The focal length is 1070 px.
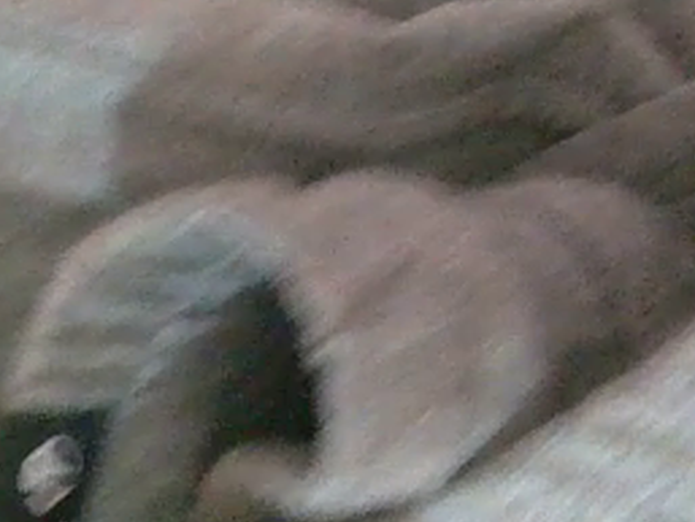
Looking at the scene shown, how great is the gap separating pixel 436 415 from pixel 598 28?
2.90 inches

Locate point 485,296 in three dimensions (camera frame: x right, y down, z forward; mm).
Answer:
(16, 4, 120)

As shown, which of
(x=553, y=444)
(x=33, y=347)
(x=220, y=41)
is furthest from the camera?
(x=220, y=41)

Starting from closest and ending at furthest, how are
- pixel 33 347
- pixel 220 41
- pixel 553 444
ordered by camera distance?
pixel 553 444 → pixel 33 347 → pixel 220 41

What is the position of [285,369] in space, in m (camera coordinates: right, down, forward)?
(-0.009, 0.016, 0.156)

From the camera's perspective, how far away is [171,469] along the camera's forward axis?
0.157 metres

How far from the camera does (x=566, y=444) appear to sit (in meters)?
0.115

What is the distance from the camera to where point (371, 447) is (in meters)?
0.114

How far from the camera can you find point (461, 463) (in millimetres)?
122

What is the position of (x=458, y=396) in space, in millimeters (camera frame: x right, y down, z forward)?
(12, 15, 116)

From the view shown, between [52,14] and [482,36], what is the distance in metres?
0.068

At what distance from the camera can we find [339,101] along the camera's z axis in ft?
0.520

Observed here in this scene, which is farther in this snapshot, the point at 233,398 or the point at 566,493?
the point at 233,398

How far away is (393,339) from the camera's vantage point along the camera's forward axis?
0.368 feet

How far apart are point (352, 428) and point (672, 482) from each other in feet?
0.120

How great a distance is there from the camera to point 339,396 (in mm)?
109

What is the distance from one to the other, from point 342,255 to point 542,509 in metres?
0.039

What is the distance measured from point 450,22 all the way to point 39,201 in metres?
0.073

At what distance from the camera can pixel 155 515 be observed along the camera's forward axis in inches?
6.19

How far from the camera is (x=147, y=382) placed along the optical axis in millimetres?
151

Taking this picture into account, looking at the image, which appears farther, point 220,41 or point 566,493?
point 220,41

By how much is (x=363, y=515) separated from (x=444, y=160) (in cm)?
5.7
